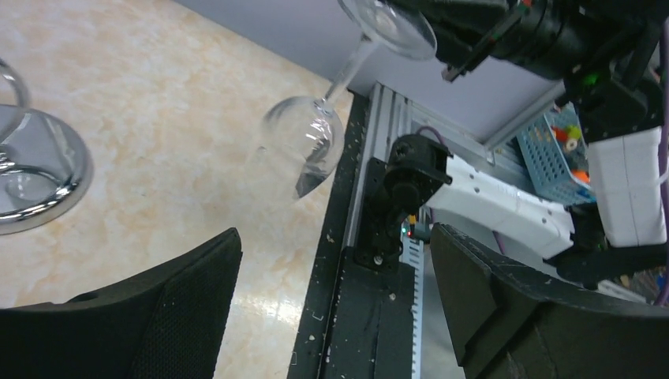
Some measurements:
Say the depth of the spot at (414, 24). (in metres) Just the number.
0.212
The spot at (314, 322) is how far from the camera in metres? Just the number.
0.415
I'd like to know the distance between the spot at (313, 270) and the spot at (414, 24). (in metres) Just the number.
0.329
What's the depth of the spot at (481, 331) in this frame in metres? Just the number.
0.097
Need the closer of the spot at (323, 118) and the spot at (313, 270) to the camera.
spot at (323, 118)
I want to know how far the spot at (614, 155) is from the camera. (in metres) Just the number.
0.323
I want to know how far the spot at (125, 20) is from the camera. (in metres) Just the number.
0.515
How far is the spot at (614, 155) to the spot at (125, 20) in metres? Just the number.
0.660
